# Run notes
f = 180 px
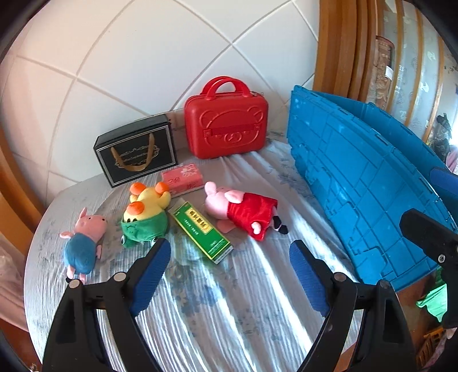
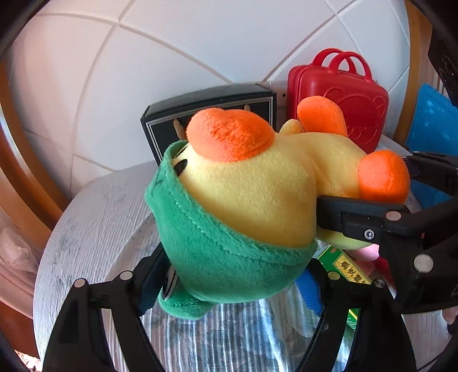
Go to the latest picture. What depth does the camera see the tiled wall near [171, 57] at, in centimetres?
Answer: Along the camera's viewing axis, the tiled wall near [171, 57] is 31.1 centimeters out.
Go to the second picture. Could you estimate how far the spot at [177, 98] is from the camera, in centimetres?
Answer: The picture puts the spot at [177, 98] at a depth of 34.9 centimeters.
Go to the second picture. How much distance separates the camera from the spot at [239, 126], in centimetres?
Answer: The distance between the camera and the spot at [239, 126] comes out to 6.5 centimeters.
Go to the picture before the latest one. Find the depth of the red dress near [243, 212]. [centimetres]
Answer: The red dress near [243, 212] has a depth from the camera of 38.8 centimeters.
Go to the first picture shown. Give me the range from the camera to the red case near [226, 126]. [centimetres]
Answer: The depth of the red case near [226, 126] is 56.3 centimeters.
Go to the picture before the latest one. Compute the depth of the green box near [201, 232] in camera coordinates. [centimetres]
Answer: The distance between the camera and the green box near [201, 232] comes out to 37.6 centimeters.
